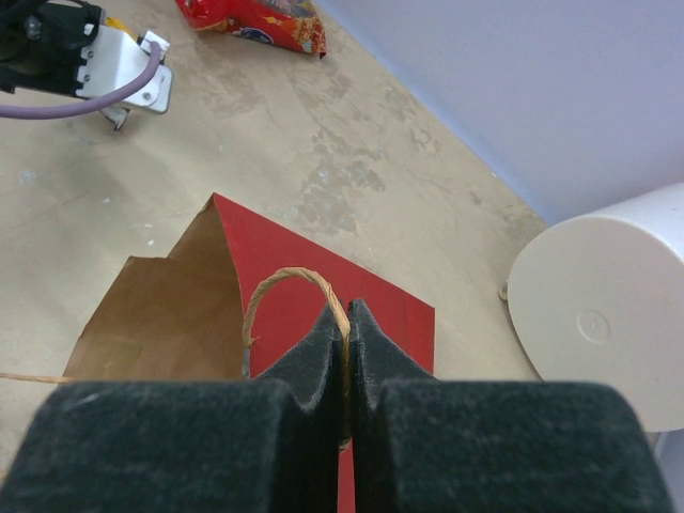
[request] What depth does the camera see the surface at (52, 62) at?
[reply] 34.1 centimetres.
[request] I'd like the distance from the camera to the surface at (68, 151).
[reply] 47.9 centimetres.
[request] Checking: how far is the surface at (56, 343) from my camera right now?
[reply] 40.2 centimetres.
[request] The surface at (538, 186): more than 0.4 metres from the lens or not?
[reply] Yes.
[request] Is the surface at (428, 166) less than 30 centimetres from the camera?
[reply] No.
